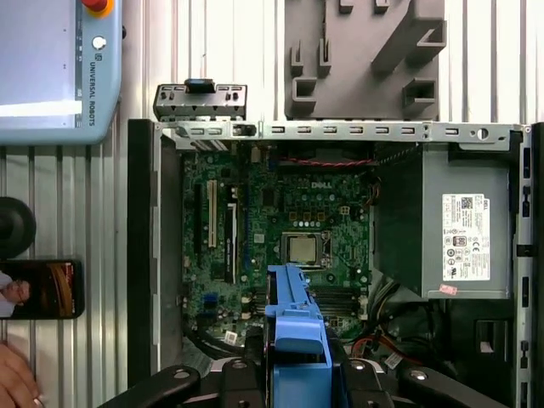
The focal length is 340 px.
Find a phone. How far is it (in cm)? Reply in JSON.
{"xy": [40, 289], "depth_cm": 44.5}
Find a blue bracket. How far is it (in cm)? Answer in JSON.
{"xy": [303, 384], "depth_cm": 11.5}
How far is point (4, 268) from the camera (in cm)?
44.8
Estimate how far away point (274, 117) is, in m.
0.46
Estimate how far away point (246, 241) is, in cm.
43.3
